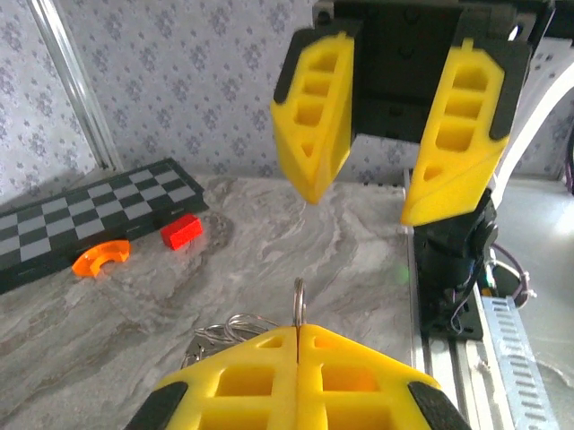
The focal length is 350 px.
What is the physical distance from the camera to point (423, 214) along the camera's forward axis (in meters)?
0.118

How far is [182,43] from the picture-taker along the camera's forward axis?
701 millimetres

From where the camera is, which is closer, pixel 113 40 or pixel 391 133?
pixel 391 133

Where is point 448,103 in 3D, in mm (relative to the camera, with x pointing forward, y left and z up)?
(121, -55, 39)

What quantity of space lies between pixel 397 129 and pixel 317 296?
1.100ft

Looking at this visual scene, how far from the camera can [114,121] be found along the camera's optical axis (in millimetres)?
845

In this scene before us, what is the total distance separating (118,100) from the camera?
0.810 meters

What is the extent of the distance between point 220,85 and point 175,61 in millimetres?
104

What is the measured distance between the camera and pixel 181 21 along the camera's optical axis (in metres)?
0.677

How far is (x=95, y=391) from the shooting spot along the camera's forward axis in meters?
0.387

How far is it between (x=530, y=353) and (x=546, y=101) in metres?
0.274

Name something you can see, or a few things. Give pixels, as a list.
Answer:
- keyring (299, 303)

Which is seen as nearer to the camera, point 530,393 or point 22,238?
point 530,393

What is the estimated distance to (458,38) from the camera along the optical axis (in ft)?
0.416

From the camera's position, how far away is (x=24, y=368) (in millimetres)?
415

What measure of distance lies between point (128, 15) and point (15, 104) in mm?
280

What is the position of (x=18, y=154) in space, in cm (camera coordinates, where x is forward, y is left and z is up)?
(68.9, 54.1, 12.1)

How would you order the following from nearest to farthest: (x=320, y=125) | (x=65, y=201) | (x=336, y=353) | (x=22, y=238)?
(x=336, y=353), (x=320, y=125), (x=22, y=238), (x=65, y=201)
